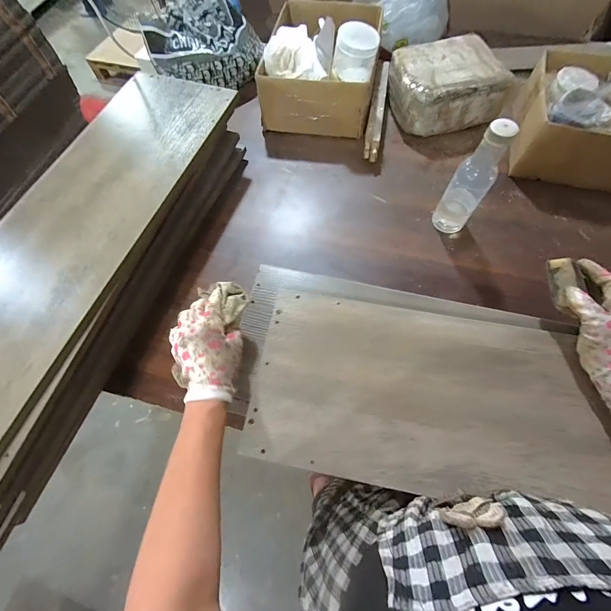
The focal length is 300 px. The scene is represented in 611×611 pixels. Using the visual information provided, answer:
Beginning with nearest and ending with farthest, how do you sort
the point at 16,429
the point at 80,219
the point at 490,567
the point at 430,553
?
the point at 490,567 → the point at 430,553 → the point at 16,429 → the point at 80,219

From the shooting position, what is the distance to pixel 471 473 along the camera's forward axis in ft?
1.166

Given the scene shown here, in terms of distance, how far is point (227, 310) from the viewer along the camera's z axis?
38.6 cm

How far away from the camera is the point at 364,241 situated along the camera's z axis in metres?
0.606

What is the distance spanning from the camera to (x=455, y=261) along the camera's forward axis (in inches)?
22.67

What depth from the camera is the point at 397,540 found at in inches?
9.72

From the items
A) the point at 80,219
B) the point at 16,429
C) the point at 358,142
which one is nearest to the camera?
the point at 16,429

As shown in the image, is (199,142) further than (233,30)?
No

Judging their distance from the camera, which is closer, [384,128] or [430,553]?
[430,553]

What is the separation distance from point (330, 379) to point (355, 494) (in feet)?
0.710

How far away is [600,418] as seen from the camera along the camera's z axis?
0.374 metres

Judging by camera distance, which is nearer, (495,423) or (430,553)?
(430,553)

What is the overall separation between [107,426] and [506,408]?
4.520 feet

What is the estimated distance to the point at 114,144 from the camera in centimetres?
54.3

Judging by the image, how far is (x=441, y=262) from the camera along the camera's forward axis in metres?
0.572

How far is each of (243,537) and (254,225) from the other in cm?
115.0

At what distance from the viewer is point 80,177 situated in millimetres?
507

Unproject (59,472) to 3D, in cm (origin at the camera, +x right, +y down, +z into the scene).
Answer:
(-92.5, 63.0, 110.9)

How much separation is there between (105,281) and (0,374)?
0.170m

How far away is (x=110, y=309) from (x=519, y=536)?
21.16 inches

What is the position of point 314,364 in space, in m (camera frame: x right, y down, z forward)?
(0.013, 0.084, 0.421)

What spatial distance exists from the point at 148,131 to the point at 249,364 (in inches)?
18.79

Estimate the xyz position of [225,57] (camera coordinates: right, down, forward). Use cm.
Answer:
(-19.3, -59.3, 70.7)
